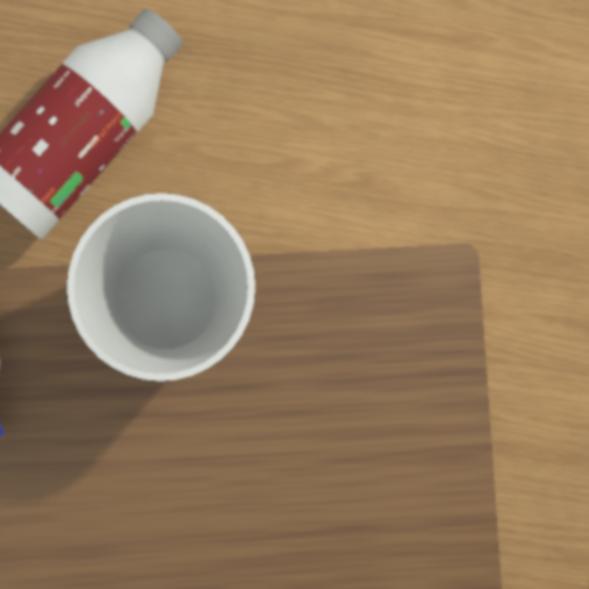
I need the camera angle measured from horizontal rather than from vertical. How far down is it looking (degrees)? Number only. 84
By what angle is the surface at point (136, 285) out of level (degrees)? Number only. 0
